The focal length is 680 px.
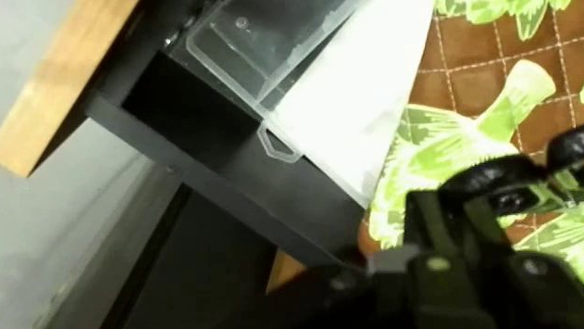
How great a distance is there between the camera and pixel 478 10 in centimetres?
25.0

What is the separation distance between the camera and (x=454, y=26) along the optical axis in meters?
0.26

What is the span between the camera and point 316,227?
31.8 centimetres

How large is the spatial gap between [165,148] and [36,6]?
3.099 ft

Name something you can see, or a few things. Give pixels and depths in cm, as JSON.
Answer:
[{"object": "scissors", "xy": [563, 156], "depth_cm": 14.8}]

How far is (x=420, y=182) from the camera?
11.48 inches

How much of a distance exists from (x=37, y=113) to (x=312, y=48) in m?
0.12

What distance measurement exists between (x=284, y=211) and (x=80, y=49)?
11.2 centimetres

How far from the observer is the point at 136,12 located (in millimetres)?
256

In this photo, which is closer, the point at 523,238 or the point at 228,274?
the point at 523,238

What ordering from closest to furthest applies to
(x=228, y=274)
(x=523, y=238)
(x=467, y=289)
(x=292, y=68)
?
(x=467, y=289) → (x=523, y=238) → (x=292, y=68) → (x=228, y=274)

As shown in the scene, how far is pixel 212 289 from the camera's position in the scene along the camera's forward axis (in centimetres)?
87.3

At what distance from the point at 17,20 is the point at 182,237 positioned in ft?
1.67

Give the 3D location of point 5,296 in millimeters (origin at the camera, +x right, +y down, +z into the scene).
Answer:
(-592, 273, 1441)

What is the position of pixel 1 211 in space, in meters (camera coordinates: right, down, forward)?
(-0.557, 0.091, 1.340)

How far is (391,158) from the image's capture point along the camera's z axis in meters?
0.29

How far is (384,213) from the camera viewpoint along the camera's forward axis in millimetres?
304

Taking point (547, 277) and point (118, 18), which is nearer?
point (547, 277)
